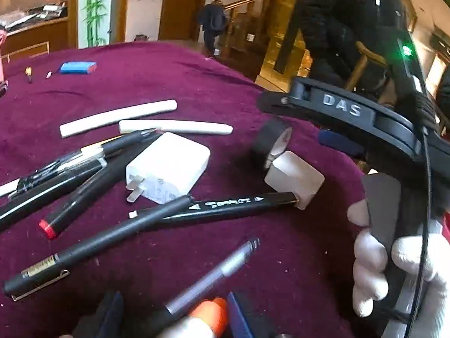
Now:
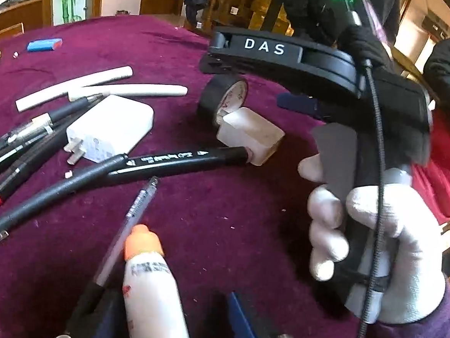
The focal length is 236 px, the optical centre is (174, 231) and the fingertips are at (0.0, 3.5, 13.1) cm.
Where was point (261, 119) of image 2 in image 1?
[306, 165]
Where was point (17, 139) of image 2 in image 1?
[68, 168]
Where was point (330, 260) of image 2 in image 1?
[371, 299]
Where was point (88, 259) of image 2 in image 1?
[152, 299]
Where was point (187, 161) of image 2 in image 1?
[245, 207]
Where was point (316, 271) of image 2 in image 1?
[359, 309]
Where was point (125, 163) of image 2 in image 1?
[189, 206]
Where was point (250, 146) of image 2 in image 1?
[297, 192]
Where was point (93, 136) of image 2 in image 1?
[157, 176]
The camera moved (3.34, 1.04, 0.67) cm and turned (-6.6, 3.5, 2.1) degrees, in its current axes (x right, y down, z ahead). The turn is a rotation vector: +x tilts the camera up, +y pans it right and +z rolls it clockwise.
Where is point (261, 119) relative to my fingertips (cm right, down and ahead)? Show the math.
Match in image 1: (306, 165)
Lens distortion: too large to triangulate
Estimated depth ≈ 19.6 cm
Right of the camera ≈ 8.2 cm
Down from the camera ≈ -10.6 cm
From the fingertips = (right, down, depth) - fingertips = (8.2, -10.6, 19.6) - (0.0, 3.5, 13.1) = (8.2, -14.1, 6.5) cm
Would the fingertips close on that exact spot? no
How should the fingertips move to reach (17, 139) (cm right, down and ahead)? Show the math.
Match in image 1: (68, 168)
Lens distortion: too large to triangulate
Estimated depth ≈ 15.8 cm
Right of the camera ≈ -13.5 cm
Down from the camera ≈ -7.9 cm
From the fingertips = (right, down, depth) - fingertips = (-13.5, -7.9, 15.8) - (0.0, 3.5, 13.1) = (-13.5, -11.4, 2.7) cm
Would the fingertips close on that exact spot? no
